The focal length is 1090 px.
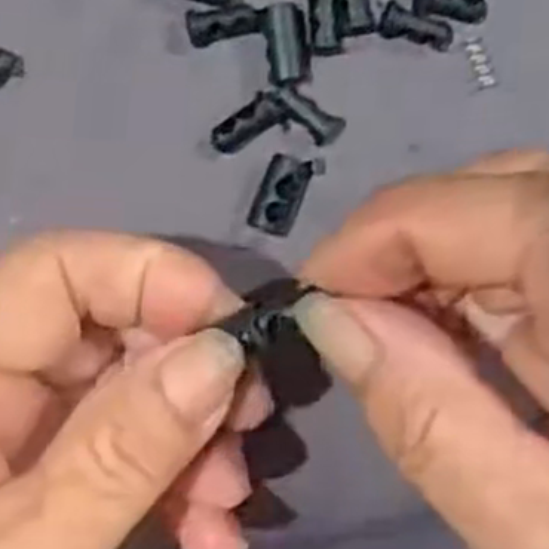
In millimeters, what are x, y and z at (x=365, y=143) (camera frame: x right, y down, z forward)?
(22, -31, 260)

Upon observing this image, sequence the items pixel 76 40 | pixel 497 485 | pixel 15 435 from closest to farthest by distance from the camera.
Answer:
pixel 497 485 → pixel 15 435 → pixel 76 40

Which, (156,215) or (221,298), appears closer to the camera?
(221,298)

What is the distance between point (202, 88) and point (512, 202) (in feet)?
0.354

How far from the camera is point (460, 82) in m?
0.262

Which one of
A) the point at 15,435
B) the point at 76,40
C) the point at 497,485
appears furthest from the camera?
the point at 76,40

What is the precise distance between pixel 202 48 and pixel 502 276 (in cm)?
11.3

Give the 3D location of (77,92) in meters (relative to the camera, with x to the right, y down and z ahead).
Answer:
(-0.046, -0.043, 0.255)

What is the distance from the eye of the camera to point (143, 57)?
0.838 ft

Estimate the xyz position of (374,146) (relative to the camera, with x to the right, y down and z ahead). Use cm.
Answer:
(2.4, -3.1, 26.0)

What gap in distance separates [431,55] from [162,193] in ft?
0.237

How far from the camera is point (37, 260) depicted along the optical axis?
0.199 m

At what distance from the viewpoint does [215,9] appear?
252 mm

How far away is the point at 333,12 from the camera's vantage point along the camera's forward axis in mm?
255

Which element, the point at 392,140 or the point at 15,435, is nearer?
the point at 15,435

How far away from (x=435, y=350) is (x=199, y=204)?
0.095m

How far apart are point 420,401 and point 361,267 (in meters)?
0.024

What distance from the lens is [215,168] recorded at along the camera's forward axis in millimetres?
258

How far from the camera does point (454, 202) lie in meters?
0.173

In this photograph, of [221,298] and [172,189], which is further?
[172,189]

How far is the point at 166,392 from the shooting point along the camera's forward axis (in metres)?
0.194

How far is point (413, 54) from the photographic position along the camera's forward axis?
0.858ft

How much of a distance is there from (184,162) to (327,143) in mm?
34
